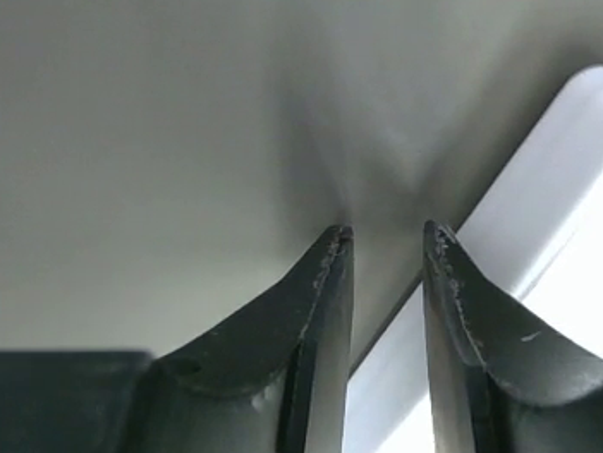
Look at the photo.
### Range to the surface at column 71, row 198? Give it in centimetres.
13.3 cm

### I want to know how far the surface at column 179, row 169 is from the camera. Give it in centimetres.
13.3 cm

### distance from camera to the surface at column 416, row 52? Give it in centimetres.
12.7 cm

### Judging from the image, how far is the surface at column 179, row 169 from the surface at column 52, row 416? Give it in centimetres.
10.0 cm

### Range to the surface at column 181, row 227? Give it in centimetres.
14.2 cm

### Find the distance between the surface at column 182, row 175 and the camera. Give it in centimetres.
13.4 cm

